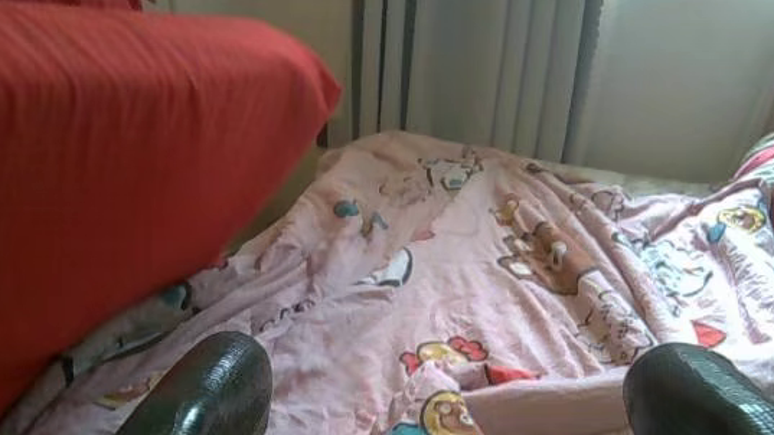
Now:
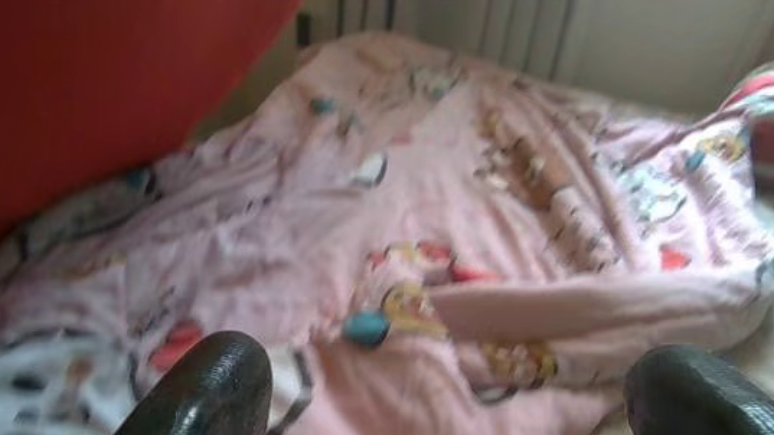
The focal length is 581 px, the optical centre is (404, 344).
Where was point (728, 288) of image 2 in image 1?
[772, 367]
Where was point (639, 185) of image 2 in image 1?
[662, 260]
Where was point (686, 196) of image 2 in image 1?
[712, 269]
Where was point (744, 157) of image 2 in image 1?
[766, 226]
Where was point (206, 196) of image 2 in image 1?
[241, 307]
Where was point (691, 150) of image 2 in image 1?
[711, 222]
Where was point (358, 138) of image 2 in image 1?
[382, 237]
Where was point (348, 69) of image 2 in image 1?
[368, 170]
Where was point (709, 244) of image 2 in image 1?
[743, 316]
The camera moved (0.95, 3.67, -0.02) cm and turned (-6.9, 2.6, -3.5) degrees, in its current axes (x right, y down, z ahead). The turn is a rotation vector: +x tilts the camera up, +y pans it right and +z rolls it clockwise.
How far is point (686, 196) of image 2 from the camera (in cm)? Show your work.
Same point in image 1: (712, 269)
Lens distortion: small
With the camera's turn undone = (712, 269) rotated by (6.9, -2.6, 3.5) degrees = (691, 217)
Shift in y = 217 - 196 = 21 px
Pixels from centre = 217 - 344 = -127 px
Depth = (focal length * move down - pixels from centre * move ahead) / shift = (581 * 3.67 - (-127) * (-0.02)) / 21 = (2132.27 - 2.54) / 21 = 2129.73 / 21 = 101.4 cm
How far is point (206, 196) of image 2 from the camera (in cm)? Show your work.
Same point in image 1: (241, 307)
Lens distortion: small
With the camera's turn undone = (241, 307) rotated by (6.9, -2.6, 3.5) degrees = (214, 224)
Shift in y = 224 - 196 = 28 px
Pixels from centre = 224 - 344 = -120 px
Depth = (focal length * move down - pixels from centre * move ahead) / shift = (581 * 3.67 - (-120) * (-0.02)) / 28 = (2132.27 - 2.4) / 28 = 2129.87 / 28 = 76.1 cm
